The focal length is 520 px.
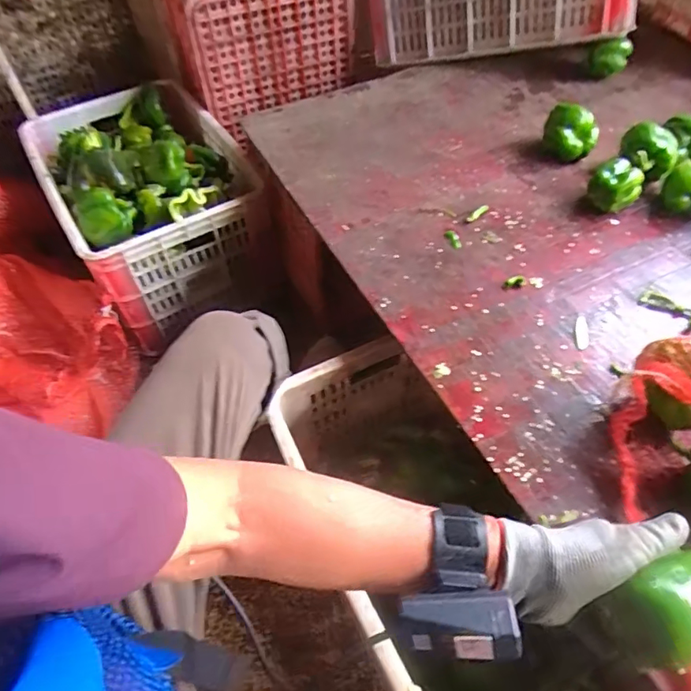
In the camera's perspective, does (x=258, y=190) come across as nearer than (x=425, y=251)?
No

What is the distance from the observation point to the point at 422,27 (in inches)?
43.16

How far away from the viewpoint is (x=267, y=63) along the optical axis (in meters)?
1.190

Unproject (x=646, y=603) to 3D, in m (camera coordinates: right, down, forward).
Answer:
(0.200, 0.172, 0.343)

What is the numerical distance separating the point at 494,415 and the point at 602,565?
0.834 ft

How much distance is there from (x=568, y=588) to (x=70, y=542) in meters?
0.303

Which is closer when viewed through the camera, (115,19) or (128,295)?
(128,295)

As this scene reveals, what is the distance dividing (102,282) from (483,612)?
2.797 ft

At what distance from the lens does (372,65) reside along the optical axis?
1158 millimetres

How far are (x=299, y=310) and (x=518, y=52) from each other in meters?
0.678

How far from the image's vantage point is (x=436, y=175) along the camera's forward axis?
34.64 inches

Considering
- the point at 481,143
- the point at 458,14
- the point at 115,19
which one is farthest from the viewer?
the point at 115,19

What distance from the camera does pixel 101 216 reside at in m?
0.975

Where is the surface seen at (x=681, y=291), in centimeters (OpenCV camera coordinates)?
(45.0, -7.2, 69.1)

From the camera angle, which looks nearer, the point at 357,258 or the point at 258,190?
the point at 357,258

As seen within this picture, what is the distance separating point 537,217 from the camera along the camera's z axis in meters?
0.794

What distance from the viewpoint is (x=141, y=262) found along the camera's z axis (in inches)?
36.74

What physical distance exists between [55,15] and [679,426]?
198.8 cm

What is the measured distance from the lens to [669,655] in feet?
1.095

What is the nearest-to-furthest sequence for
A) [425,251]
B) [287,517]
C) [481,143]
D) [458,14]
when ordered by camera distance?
[287,517] → [425,251] → [481,143] → [458,14]

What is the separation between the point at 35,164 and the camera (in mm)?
1070

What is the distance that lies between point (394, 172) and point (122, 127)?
825 mm

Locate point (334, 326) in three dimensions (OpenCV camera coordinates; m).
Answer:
(-0.022, -0.039, 1.088)
